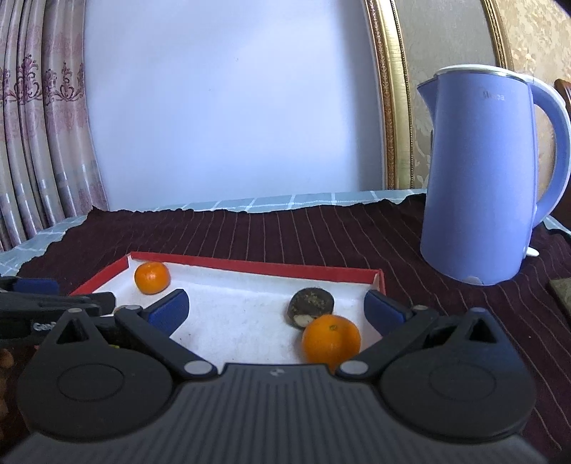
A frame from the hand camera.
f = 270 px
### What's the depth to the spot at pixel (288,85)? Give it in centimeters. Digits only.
71.2

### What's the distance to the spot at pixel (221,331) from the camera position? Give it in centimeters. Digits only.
22.4

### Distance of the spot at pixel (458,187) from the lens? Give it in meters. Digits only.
0.224

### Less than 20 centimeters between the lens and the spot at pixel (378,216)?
no

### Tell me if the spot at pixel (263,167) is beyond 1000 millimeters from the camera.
no

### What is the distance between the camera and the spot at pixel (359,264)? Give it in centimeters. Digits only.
29.6

